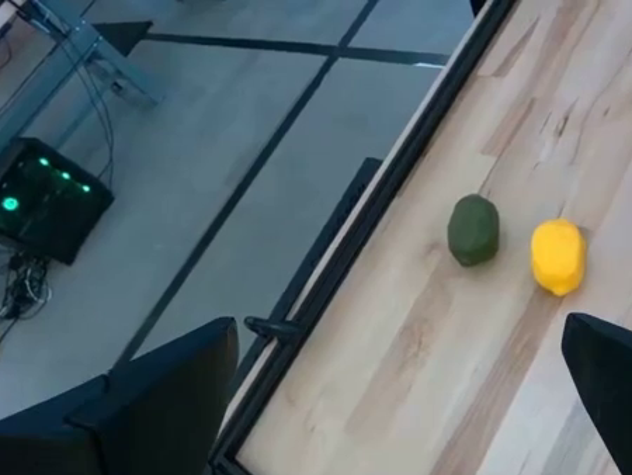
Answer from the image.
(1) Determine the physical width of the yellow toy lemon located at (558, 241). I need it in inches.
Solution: Roughly 1.7 in.
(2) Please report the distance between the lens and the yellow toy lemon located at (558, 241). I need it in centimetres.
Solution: 40.2 cm from the camera.
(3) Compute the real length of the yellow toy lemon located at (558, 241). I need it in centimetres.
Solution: It measures roughly 6.9 cm.
